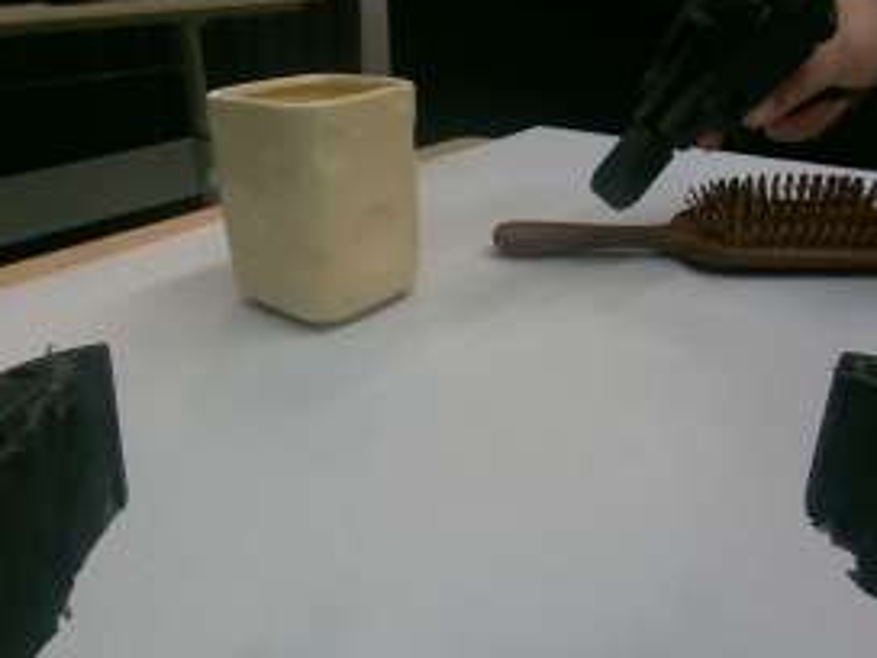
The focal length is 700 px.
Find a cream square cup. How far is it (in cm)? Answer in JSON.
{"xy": [311, 130], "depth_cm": 30.2}
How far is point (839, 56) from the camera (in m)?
0.341
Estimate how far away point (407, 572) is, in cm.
21.1
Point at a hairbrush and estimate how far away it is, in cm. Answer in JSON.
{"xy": [781, 224], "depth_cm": 39.5}
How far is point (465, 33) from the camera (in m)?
1.444
